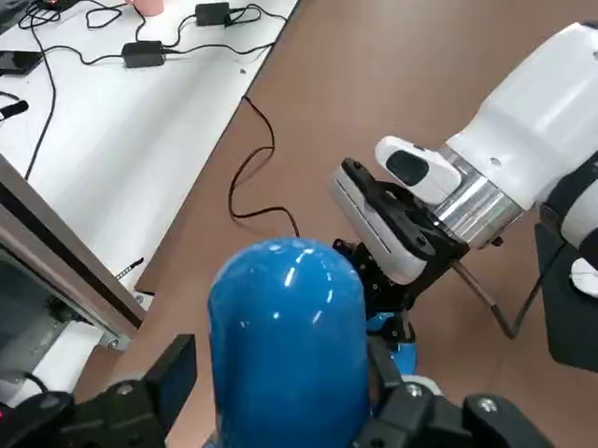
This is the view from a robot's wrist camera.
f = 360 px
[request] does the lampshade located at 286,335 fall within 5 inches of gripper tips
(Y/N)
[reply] Y.
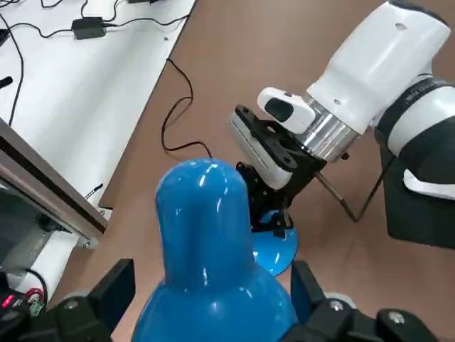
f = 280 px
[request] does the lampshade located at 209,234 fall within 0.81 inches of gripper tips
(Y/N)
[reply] N.
